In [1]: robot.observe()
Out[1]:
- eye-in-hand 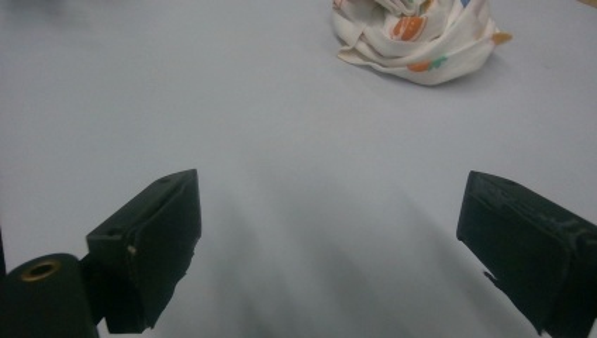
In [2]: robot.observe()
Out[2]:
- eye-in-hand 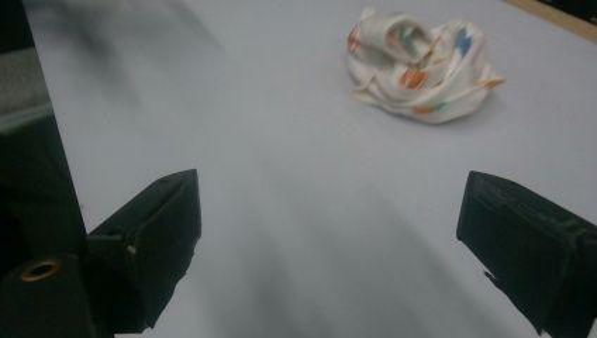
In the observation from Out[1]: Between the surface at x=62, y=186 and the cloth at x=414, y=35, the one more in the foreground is the surface at x=62, y=186.
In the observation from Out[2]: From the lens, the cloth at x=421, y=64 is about 236 mm away.
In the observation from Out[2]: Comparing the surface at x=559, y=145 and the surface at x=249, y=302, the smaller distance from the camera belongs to the surface at x=249, y=302.
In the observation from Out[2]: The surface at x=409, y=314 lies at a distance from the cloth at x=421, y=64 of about 180 mm.
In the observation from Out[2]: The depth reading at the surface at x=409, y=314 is 158 mm.
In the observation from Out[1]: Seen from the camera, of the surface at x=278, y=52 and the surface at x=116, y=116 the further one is the surface at x=278, y=52.
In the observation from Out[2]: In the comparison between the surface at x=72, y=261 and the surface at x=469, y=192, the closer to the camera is the surface at x=72, y=261.
